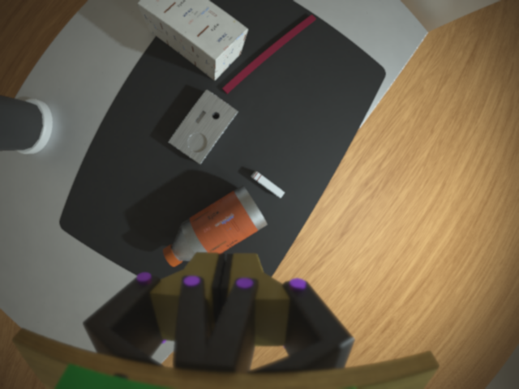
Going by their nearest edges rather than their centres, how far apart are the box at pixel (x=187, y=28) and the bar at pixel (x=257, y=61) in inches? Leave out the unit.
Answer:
0.7
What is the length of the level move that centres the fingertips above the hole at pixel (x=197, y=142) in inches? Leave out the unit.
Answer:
2.7
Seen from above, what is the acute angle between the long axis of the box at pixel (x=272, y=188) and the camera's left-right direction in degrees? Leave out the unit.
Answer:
37
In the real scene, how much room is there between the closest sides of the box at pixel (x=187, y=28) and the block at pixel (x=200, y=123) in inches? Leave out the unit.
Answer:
0.8
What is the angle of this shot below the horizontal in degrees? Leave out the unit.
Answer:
77
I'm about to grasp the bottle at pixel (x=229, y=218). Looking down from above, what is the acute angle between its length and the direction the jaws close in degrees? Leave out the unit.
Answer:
31
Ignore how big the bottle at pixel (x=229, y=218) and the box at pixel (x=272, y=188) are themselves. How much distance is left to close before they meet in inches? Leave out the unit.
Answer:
0.7
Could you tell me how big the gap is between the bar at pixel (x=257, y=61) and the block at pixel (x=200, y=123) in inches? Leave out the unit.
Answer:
0.6
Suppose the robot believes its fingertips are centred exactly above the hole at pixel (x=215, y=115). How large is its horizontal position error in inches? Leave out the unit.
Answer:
4.0
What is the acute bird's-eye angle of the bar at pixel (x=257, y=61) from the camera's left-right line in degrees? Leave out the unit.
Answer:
45
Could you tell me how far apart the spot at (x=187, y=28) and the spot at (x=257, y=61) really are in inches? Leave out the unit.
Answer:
5.1
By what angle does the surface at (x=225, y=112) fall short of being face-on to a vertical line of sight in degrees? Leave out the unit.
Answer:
0
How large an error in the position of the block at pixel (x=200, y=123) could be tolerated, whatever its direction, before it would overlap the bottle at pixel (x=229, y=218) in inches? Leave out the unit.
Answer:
2.2
